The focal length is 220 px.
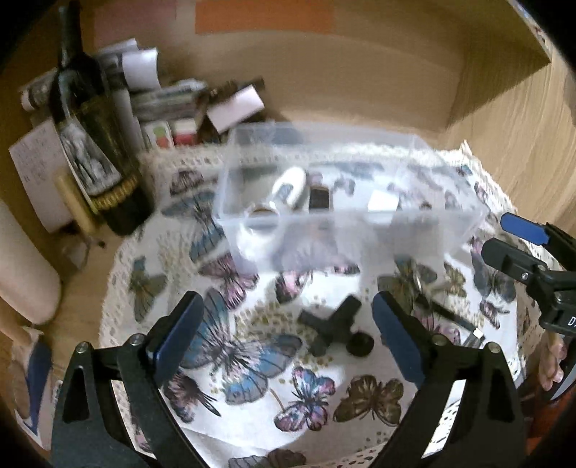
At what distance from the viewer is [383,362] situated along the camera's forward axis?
140mm

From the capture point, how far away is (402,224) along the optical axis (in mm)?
156

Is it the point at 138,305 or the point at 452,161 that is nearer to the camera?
the point at 138,305

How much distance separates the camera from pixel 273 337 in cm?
15.4

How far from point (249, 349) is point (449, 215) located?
0.196m

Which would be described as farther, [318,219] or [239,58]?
[239,58]

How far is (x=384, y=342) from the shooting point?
0.497 feet

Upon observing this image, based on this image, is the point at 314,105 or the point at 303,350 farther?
the point at 314,105

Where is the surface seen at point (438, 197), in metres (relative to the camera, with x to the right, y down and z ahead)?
(0.192, -0.044, 0.232)

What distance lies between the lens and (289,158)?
0.986ft

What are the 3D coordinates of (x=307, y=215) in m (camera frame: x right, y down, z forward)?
(0.012, -0.011, 0.137)

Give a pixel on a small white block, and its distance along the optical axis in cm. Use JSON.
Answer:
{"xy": [382, 202], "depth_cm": 21.1}

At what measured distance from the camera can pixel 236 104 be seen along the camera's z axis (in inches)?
9.69

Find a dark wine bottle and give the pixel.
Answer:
[90, 144]

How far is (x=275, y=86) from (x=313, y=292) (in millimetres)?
309

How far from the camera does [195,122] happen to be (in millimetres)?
225

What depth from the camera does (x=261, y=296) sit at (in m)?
0.175

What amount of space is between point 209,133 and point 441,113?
0.480m

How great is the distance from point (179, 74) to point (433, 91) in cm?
47.7
